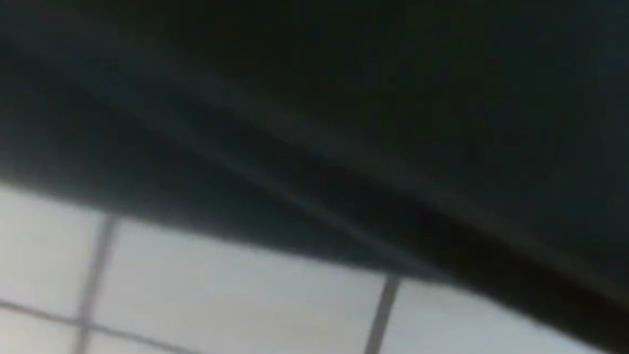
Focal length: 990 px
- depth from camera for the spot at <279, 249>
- 16.9 centimetres.
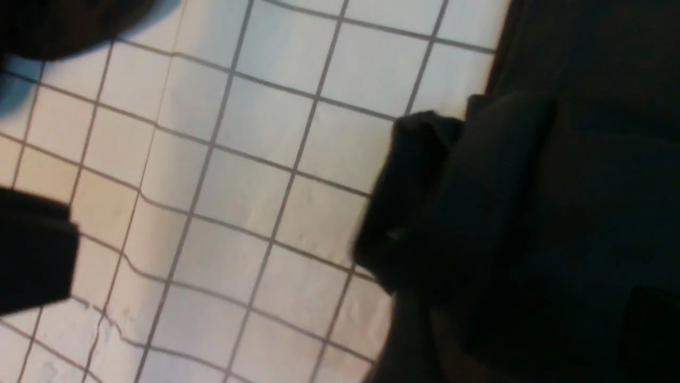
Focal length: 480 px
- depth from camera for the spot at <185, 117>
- 26.2 centimetres.
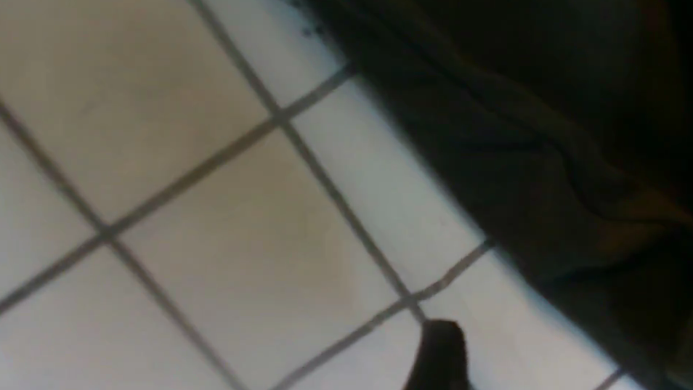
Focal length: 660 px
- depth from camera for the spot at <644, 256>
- 14.2 centimetres.
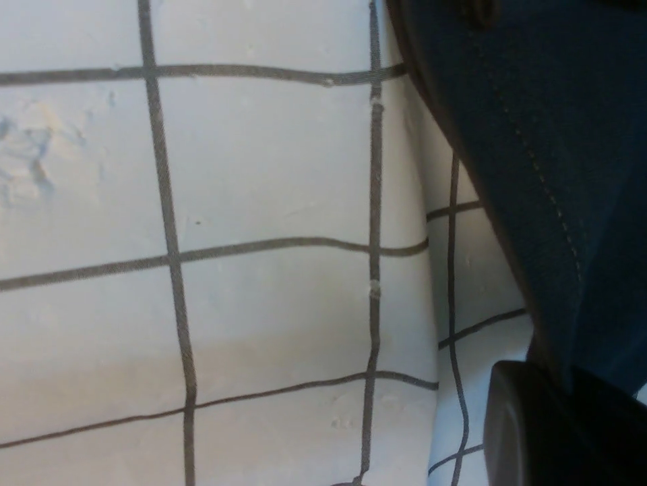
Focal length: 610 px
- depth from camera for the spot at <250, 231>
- 14.7 centimetres.
